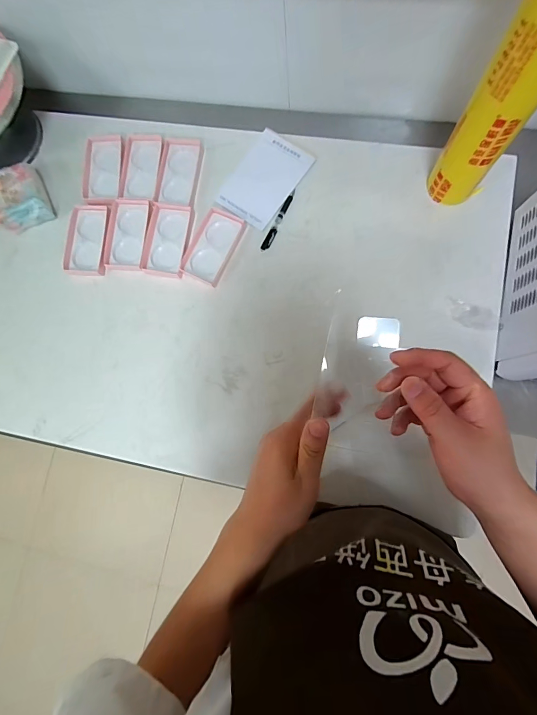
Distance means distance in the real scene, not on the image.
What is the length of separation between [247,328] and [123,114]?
0.653 meters

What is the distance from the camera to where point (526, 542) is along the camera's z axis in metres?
0.279

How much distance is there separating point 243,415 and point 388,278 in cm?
37.8

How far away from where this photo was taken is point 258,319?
27.00 inches

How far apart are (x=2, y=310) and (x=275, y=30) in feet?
2.537

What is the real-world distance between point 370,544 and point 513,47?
0.580 meters

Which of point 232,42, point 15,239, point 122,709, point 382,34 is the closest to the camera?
point 122,709

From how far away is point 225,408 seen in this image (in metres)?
0.659

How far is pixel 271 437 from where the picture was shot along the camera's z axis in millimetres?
329

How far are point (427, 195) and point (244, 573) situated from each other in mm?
702

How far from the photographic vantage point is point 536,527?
0.274m

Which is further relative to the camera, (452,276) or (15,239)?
(15,239)

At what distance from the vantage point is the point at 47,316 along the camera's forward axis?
0.745 meters

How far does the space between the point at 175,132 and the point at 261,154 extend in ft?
0.640

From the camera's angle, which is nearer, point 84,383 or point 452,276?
point 452,276

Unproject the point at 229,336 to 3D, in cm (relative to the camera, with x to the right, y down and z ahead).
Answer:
(-7.6, -4.0, 67.8)

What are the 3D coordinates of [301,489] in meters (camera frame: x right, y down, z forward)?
(0.029, 0.115, 0.305)

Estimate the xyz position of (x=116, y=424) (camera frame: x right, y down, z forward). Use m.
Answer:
(-0.312, 0.138, 0.716)

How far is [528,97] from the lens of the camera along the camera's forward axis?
0.447 m

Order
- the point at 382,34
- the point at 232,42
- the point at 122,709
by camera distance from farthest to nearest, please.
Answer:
the point at 232,42 → the point at 382,34 → the point at 122,709

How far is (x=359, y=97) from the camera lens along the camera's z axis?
0.703m

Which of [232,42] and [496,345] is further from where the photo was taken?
[232,42]

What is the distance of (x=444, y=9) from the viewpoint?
53.2 cm
